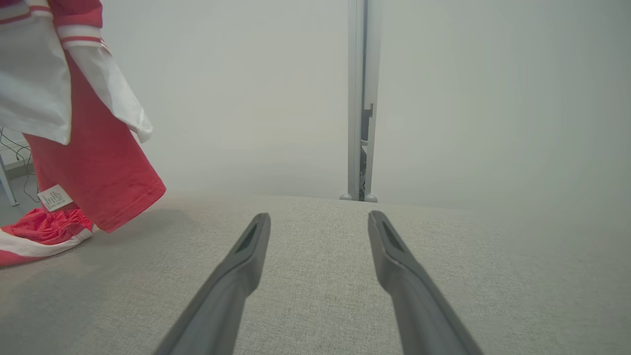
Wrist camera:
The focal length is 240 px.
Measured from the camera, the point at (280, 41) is 59.4 centimetres away.
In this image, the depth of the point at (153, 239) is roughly 33.7 centimetres.
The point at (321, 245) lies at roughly 30.5 centimetres from the camera.
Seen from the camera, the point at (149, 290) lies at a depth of 25.2 centimetres.
